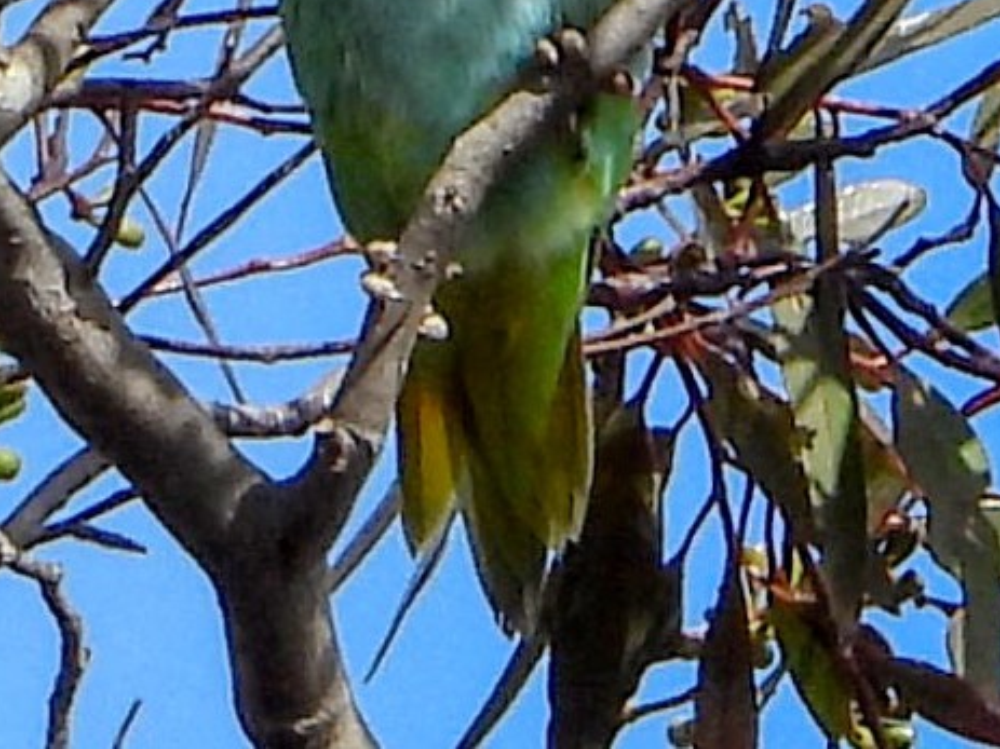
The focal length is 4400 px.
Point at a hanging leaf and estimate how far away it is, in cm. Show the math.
Position in the image: (828, 434)
Endpoints: (823, 197), (849, 633)
Span in the image = sqrt((849 - 823)**2 + (633 - 197)**2) = 437 px
Actual span ~ 7.7 cm
Distance from the camera = focal length * actual span / span in the image = 4400 * 7.7 / 437 = 77.5 cm
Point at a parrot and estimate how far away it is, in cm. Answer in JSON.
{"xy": [461, 9], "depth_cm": 83.9}
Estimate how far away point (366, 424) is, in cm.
68.4
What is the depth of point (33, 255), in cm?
67.2
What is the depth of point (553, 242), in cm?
83.7
